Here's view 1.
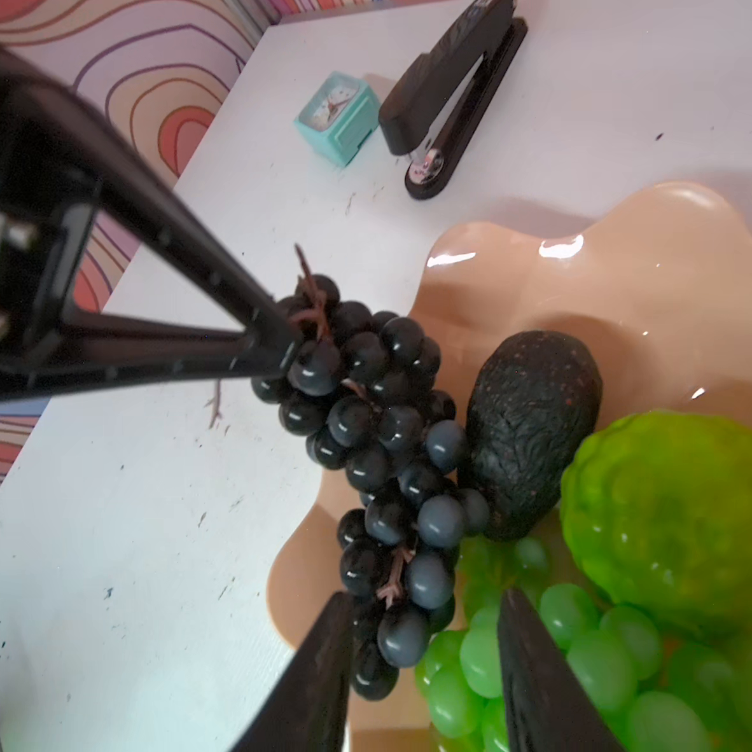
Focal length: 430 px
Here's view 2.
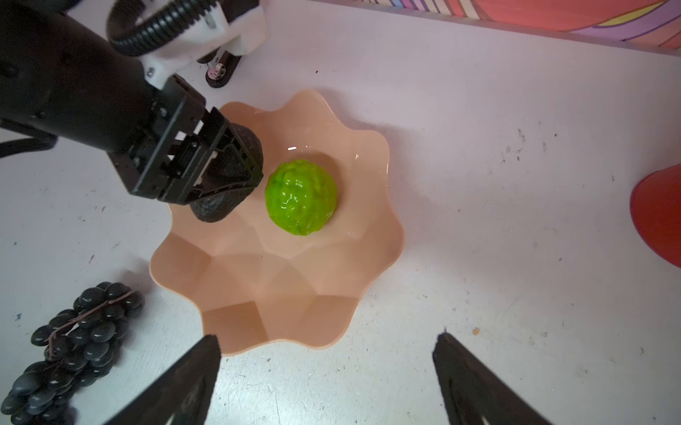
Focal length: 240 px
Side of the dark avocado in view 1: right.
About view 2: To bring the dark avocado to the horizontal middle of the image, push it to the right.
